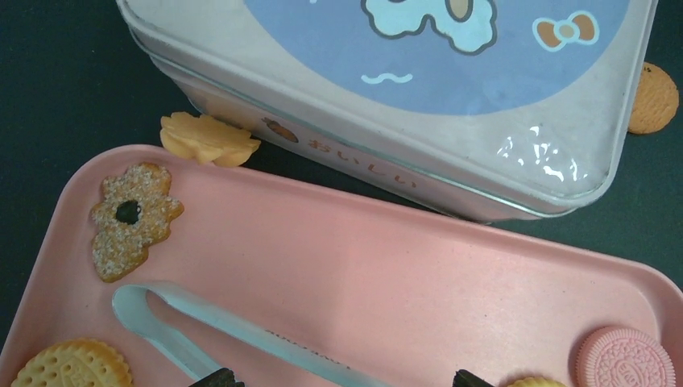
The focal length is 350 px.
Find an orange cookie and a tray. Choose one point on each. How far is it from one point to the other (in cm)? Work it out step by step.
Orange cookie: pixel (136, 211), depth ≈ 16.2 cm
Tray: pixel (418, 293), depth ≈ 17.0 cm
Offset across the image ≈ 13.9 cm
Depth offset = 17.0 - 16.2 = 0.8 cm
Straight-line distance = sqrt(offset across the image^2 + depth offset^2) = sqrt(13.9^2 + 0.8^2) = 13.9 cm
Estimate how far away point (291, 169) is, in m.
0.18
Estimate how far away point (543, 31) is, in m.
0.12
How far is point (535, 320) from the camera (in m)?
0.17
